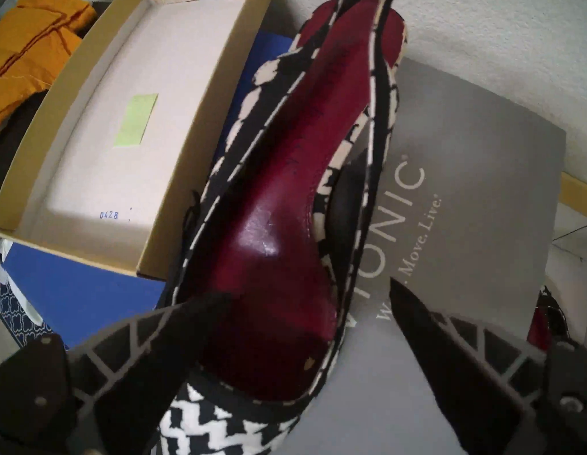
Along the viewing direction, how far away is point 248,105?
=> 10.9 cm
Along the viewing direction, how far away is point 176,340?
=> 8.5 cm
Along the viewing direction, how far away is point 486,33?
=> 18.6 cm
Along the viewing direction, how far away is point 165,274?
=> 15.3 cm
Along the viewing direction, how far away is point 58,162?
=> 21.1 cm
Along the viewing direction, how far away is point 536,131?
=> 14.4 cm
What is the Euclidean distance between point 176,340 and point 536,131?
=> 21.6 cm
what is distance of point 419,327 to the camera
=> 8.7 cm
